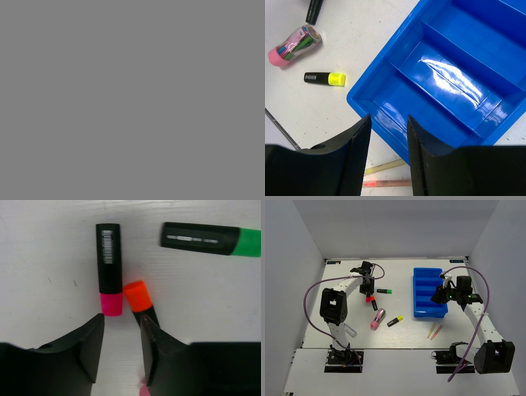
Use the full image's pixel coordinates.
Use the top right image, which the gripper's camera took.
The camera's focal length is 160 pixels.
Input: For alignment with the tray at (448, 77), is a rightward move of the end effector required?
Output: Yes.
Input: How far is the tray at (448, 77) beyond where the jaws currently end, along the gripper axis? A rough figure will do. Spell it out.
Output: Five inches.
